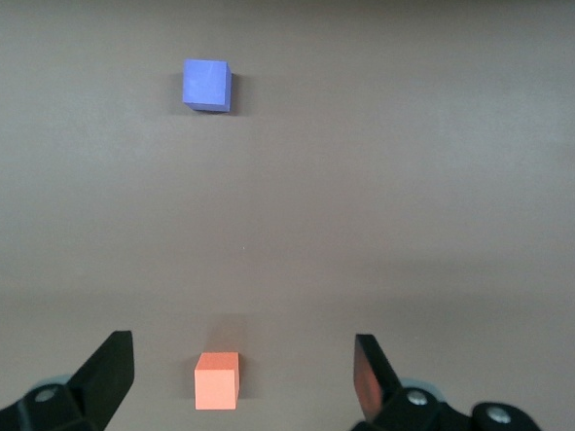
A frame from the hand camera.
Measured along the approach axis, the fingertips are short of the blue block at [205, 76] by 39.0 centimeters.
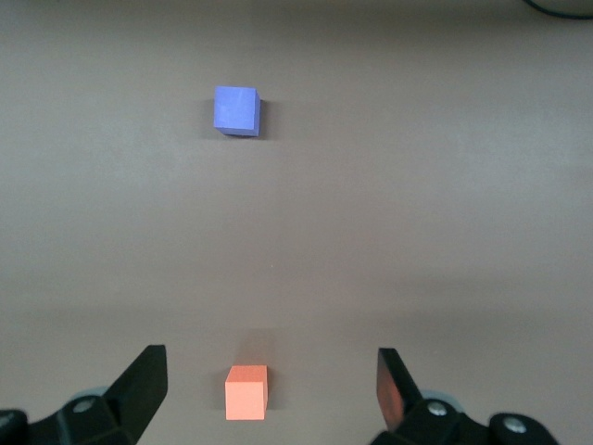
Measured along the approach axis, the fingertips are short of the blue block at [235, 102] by 38.9 centimeters.
